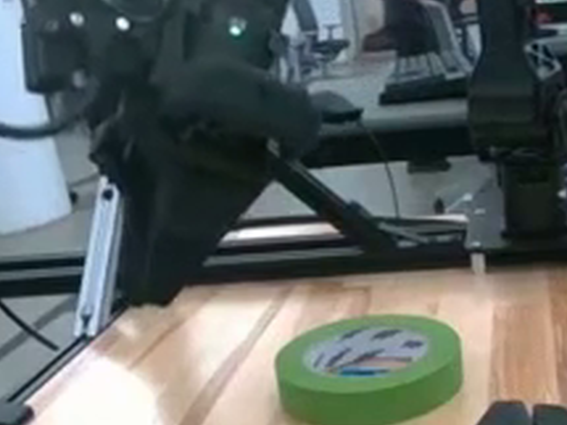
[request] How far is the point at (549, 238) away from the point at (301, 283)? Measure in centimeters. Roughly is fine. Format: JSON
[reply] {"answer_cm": 22}
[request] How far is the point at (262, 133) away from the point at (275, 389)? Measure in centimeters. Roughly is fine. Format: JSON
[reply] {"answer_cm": 25}
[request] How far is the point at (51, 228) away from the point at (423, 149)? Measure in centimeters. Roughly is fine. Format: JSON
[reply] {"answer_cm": 336}
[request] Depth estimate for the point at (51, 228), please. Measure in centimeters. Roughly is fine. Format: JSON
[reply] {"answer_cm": 427}
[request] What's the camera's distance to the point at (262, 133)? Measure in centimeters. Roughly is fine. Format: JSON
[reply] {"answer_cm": 37}
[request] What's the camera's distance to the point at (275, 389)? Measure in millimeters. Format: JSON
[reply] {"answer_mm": 567}
